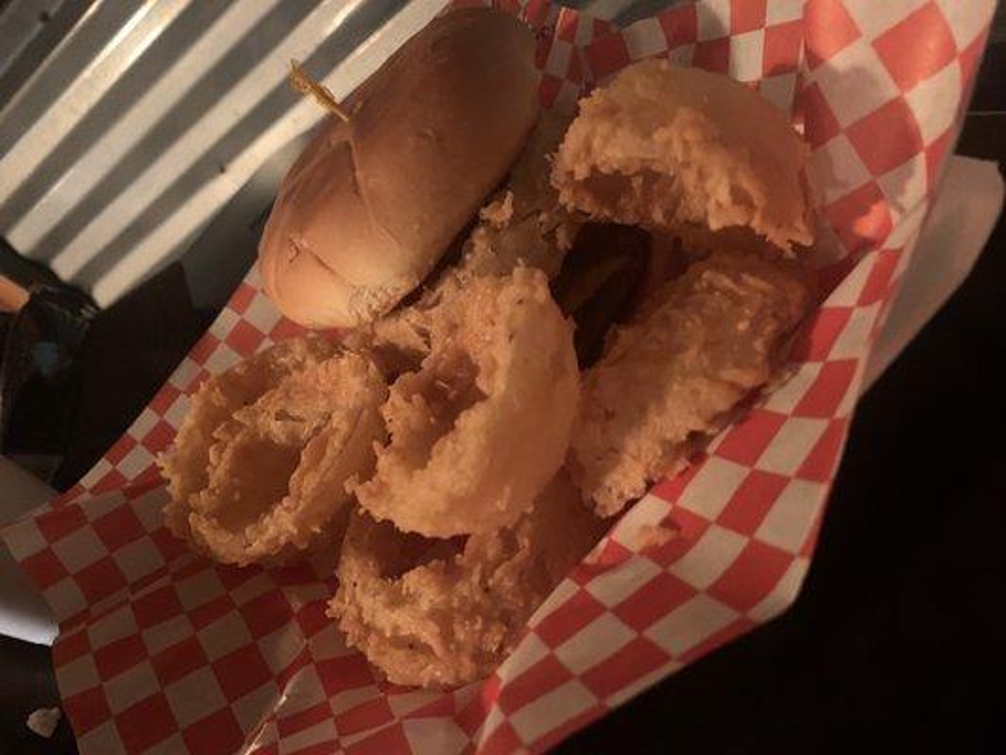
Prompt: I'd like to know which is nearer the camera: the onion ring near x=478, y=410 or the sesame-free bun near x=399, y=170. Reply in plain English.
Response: The onion ring is the nearer one.

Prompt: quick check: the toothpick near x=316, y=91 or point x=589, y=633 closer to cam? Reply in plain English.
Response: Closer: point x=589, y=633

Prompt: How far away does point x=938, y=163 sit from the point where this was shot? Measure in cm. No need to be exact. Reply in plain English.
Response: The camera is 41 centimeters from point x=938, y=163.

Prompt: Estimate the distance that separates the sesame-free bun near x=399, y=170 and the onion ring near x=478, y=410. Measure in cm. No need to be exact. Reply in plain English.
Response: They're about 11 centimeters apart.

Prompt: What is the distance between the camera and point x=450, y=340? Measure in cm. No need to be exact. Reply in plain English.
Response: It's about 44 centimeters away.

